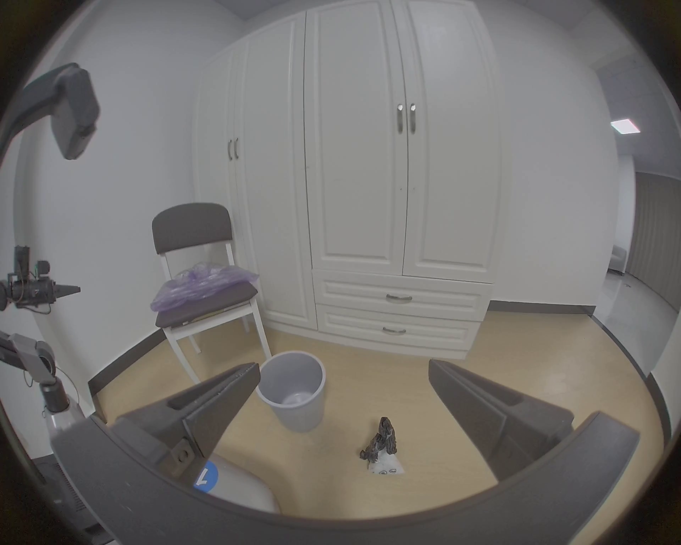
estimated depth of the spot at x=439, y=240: 25 inches
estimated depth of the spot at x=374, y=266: 29 inches
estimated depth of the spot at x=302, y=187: 28 inches
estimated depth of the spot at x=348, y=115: 22 inches
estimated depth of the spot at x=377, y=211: 26 inches
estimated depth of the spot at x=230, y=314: 24 inches
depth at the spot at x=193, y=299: 21 inches
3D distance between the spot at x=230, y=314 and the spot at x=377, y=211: 27 inches
